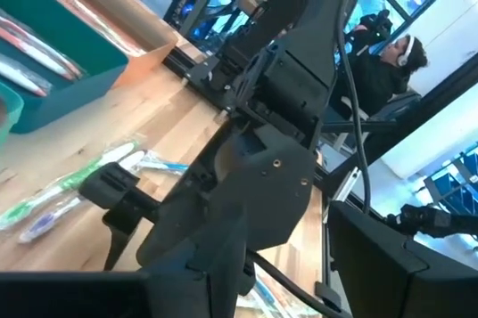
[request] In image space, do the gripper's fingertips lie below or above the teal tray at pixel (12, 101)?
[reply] Below
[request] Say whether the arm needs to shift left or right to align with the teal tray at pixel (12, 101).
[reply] Left
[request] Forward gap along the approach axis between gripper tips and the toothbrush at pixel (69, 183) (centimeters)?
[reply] Roughly 19.6 cm
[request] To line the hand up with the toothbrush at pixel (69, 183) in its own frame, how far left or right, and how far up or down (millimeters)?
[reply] 231 mm left, then 76 mm down
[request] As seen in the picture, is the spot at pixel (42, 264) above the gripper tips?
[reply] No
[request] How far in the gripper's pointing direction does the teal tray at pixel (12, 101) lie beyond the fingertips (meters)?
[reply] Roughly 0.183 m
